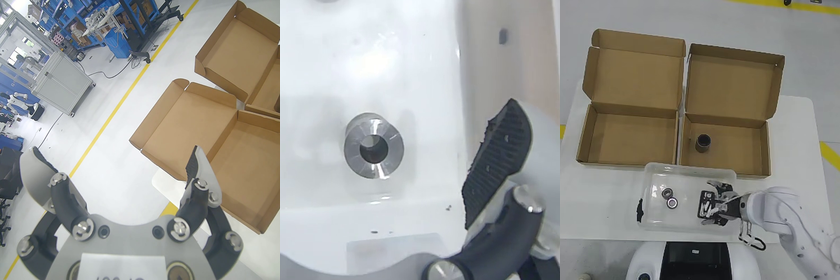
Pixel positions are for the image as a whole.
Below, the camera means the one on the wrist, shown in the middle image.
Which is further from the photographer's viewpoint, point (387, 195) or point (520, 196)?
point (387, 195)

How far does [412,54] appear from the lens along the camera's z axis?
0.21 meters

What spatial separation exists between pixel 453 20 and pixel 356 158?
0.436ft

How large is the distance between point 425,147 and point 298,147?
0.10 meters

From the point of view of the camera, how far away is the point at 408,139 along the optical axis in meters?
0.22

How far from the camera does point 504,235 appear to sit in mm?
81

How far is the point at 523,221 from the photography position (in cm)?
8.3

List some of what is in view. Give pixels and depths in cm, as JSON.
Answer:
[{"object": "bushing", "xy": [374, 153], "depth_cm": 19.3}]

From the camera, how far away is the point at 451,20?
214 millimetres

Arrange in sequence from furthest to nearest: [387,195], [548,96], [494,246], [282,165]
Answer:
[387,195] > [282,165] > [548,96] > [494,246]

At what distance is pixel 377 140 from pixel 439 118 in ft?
0.20

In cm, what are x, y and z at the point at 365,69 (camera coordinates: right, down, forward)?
(-4.3, -5.4, 20.4)

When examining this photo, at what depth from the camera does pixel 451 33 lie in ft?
0.71

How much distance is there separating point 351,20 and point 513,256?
184mm

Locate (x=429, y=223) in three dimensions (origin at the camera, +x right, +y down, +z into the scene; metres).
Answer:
(0.006, 0.069, 0.241)

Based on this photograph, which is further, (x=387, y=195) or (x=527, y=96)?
(x=387, y=195)

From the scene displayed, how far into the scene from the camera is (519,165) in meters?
0.09

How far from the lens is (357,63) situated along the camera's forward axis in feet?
0.66
